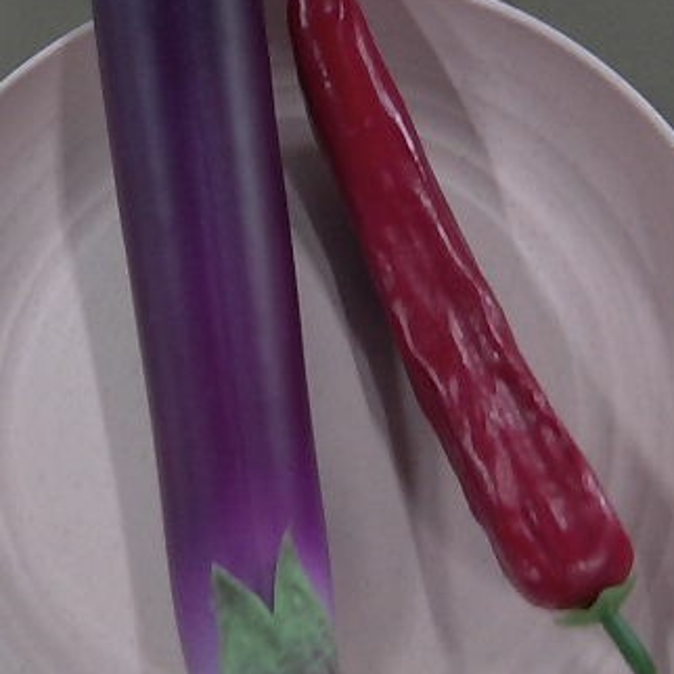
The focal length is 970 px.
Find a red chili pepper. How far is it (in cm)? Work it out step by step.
Position in the image: (451, 331)
Endpoints: (287, 1), (608, 636)
Span in pixels = sqrt((608 - 287)^2 + (636 - 1)^2) = 712 px
Physical span ≈ 17.2 cm
Distance = focal length * physical span / span in pixels = 970 * 17.2 / 712 = 23.4 cm
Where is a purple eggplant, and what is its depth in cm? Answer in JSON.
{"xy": [208, 312], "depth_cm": 21.6}
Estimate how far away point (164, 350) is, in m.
0.220
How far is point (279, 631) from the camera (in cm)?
20.6
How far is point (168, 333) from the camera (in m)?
0.219
